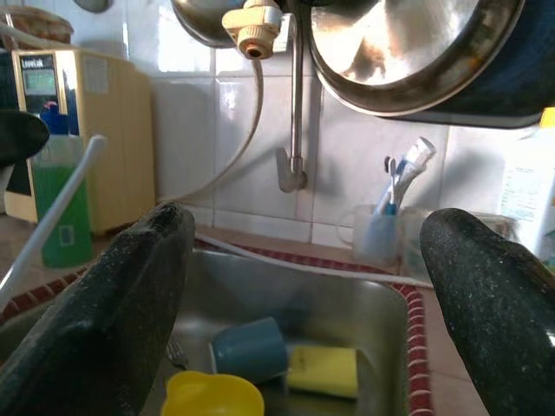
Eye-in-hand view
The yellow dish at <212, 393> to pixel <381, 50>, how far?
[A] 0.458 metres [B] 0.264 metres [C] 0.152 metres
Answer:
A
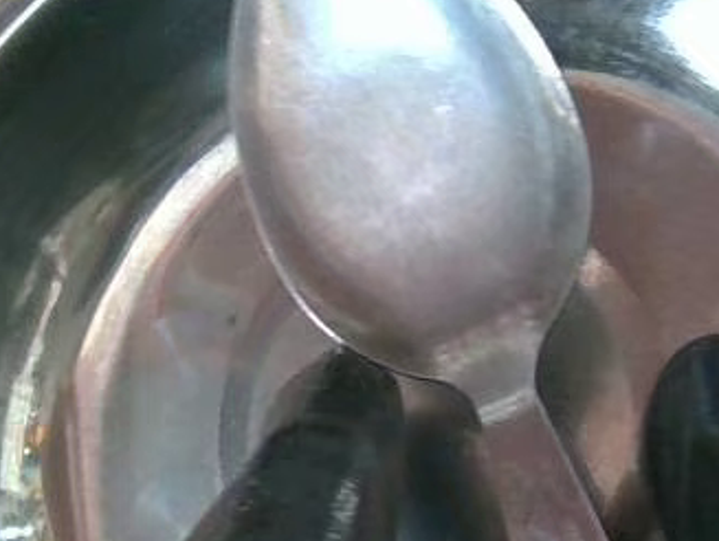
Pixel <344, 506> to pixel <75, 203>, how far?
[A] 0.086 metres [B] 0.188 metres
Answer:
A
